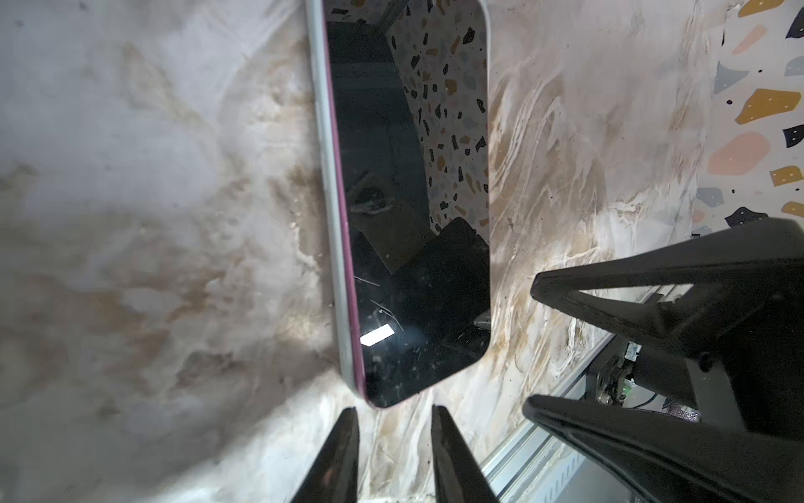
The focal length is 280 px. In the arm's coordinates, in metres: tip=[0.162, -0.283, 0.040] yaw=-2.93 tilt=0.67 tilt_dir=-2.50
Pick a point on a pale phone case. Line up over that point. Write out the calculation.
Pale phone case: pixel (330, 166)
Going straight down, the gripper lands at: (359, 391)
Gap right in the picture ≈ -0.005 m
Gap up in the picture ≈ 0.080 m
Picture right, in the arm's axes = (cos(yaw), sin(yaw)) = (cos(-2.93), sin(-2.93)) = (-0.978, -0.210)
Picture up, in the arm's axes = (-sin(yaw), cos(yaw)) = (0.210, -0.978)
Move = gap right * picture right + gap up * picture up = -0.005 * (-0.978, -0.210) + 0.080 * (0.210, -0.978) = (0.022, -0.077) m
Target = tip + move = (0.162, -0.283) + (0.022, -0.077) = (0.184, -0.360) m
Distance to move = sqrt(0.022^2 + (-0.077)^2) = 0.080 m
Lined up before the move (within 0.02 m)? 0.080 >= 0.02, so no
